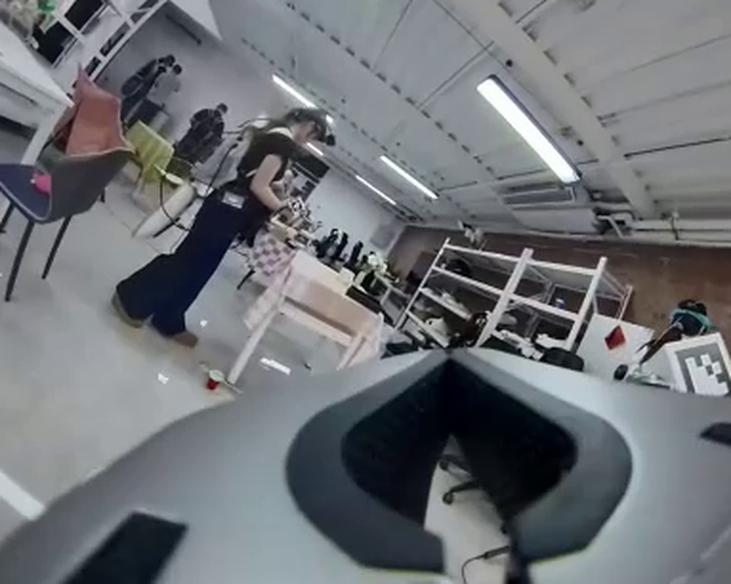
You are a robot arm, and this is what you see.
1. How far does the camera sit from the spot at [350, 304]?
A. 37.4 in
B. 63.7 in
B
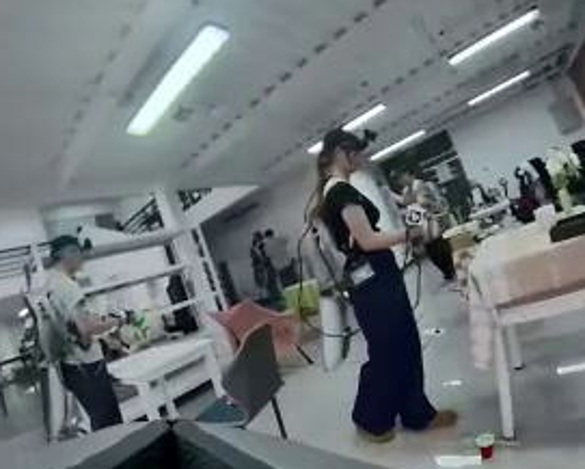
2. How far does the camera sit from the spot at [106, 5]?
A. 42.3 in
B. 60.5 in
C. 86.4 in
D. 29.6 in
B
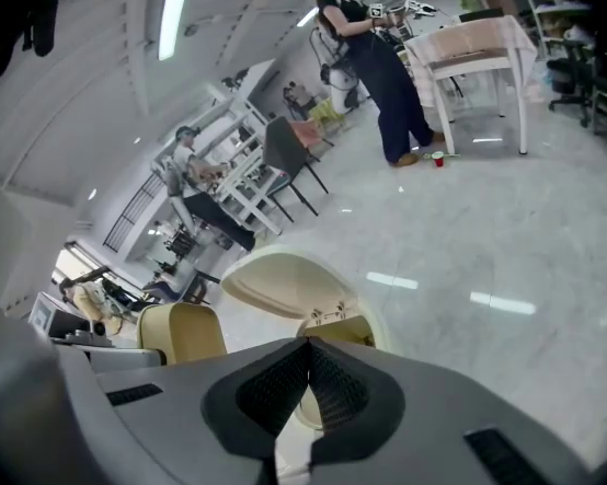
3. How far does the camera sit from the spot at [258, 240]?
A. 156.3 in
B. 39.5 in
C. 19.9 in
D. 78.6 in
D
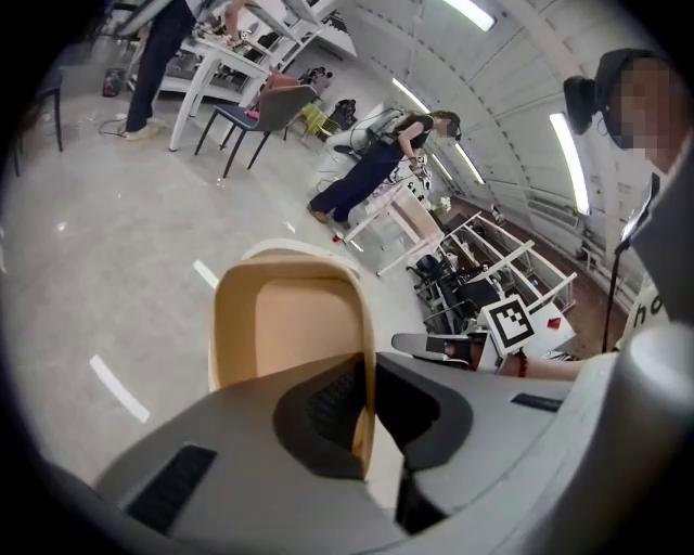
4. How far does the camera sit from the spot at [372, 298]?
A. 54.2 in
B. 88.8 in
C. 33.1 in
A
